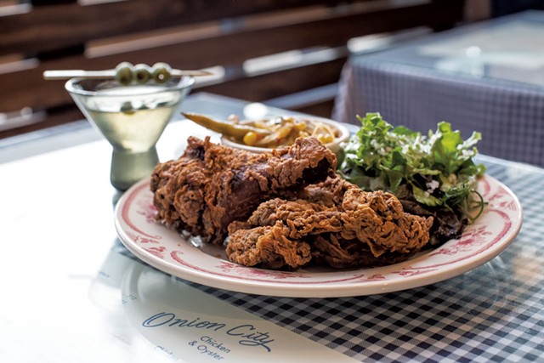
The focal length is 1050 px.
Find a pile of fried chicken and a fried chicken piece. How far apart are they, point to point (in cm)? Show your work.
Pile of fried chicken: pixel (283, 208), depth ≈ 74.5 cm
Fried chicken piece: pixel (329, 230), depth ≈ 72.6 cm
Difference across the image ≈ 3.5 cm
Depth difference = 74.5 - 72.6 = 1.9 cm
Straight-line distance = √(difference across the image² + depth difference²) = √(3.5² + 1.9²) = 4.0 cm
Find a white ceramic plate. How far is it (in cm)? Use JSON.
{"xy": [315, 281], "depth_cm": 70.9}
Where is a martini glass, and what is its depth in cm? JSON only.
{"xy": [130, 121], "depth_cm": 91.6}
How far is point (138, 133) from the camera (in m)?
0.932
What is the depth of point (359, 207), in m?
0.723
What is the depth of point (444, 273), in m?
0.707
